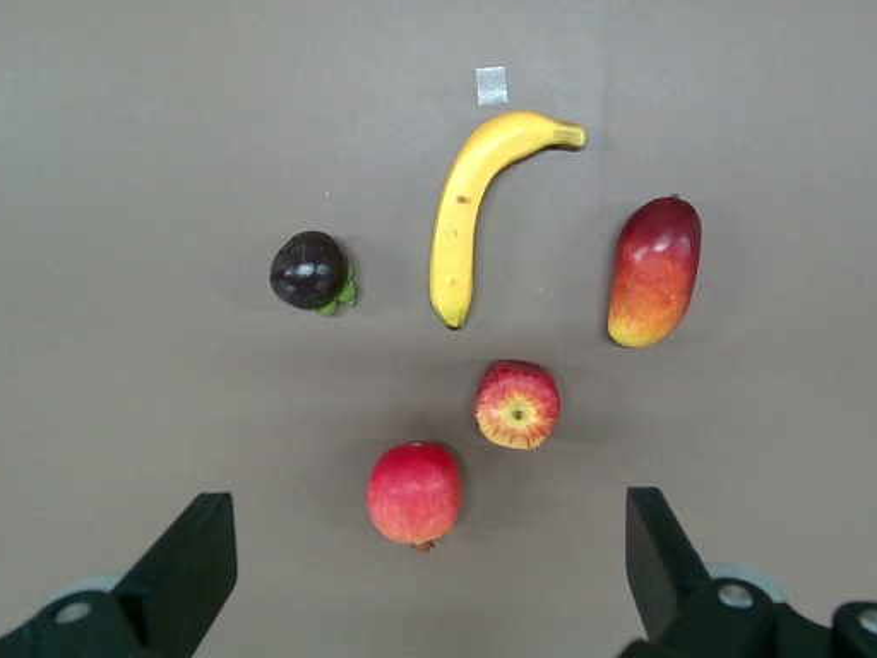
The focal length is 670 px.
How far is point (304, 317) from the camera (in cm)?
56.4
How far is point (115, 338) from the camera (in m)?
0.572
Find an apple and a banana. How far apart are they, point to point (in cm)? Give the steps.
Apple: pixel (518, 405), depth ≈ 50.2 cm
Banana: pixel (518, 134), depth ≈ 51.5 cm
Gap across the image ≈ 20.7 cm
Depth gap = 51.5 − 50.2 = 1.3 cm
Total distance = √(gap across the image² + depth gap²) = √(20.7² + 1.3²) = 20.7 cm
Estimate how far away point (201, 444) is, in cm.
57.7
